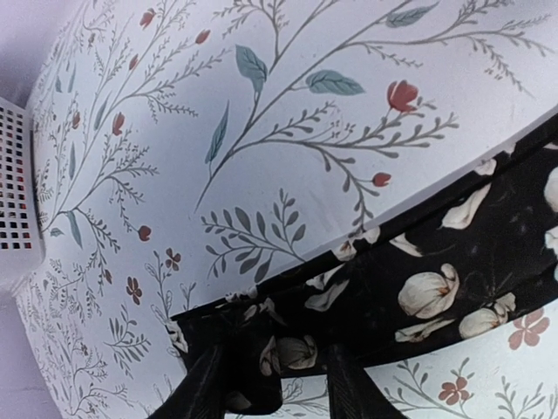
gap fingertips the white basket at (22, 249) (mm) = 273
